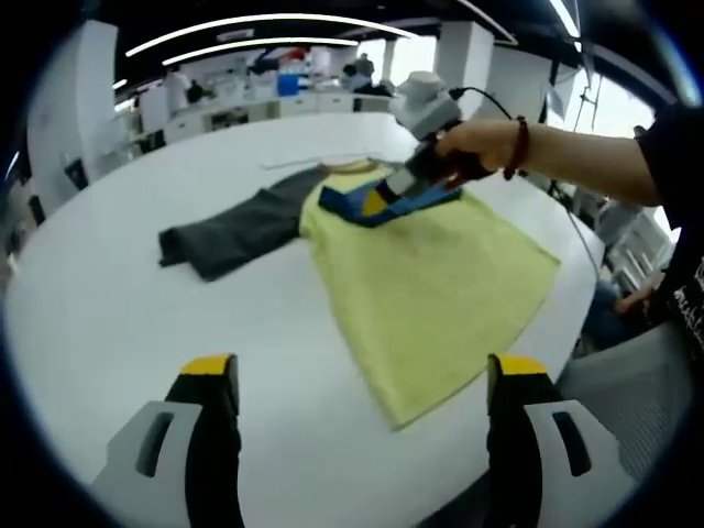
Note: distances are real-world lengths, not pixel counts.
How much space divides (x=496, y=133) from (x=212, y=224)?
35.1cm

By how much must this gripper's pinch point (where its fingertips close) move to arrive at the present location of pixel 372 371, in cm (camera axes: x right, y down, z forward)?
(1.1, 3.8, 4.6)

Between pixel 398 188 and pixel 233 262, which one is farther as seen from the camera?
pixel 398 188

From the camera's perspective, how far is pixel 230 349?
167 millimetres

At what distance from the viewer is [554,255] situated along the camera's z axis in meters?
0.31

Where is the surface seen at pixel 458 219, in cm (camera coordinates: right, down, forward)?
(15.3, -6.2, 34.5)

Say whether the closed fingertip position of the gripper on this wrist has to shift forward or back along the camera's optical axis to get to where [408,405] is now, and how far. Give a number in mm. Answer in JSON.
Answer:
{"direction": "forward", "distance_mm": 25}

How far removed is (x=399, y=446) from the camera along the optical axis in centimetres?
12.6

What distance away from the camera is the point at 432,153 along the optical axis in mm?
224

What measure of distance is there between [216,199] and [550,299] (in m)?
0.54

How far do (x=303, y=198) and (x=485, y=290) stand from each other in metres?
0.28

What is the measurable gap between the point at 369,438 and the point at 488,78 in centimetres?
555.3

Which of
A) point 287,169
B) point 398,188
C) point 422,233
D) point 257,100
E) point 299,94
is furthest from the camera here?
point 299,94

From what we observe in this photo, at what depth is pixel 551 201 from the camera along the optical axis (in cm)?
50.9

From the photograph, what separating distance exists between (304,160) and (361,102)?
9.583 ft

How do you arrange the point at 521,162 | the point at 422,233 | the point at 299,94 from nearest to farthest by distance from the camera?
the point at 521,162 < the point at 422,233 < the point at 299,94

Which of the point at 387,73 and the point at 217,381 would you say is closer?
the point at 217,381

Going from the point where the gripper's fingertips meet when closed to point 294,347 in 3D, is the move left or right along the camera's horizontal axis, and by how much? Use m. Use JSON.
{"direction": "left", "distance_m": 0.053}

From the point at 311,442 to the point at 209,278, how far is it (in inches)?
7.62

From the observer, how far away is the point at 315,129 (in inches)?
27.28

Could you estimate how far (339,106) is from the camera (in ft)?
6.84

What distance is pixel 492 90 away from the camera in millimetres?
3262

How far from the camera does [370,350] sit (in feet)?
0.60

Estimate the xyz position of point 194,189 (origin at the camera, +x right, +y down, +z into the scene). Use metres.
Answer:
(-0.328, -0.136, 0.361)

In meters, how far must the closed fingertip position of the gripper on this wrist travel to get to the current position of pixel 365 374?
0.06

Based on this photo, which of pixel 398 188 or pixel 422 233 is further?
pixel 422 233

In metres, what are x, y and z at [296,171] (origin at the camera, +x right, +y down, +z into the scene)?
(-0.127, -0.173, 0.427)
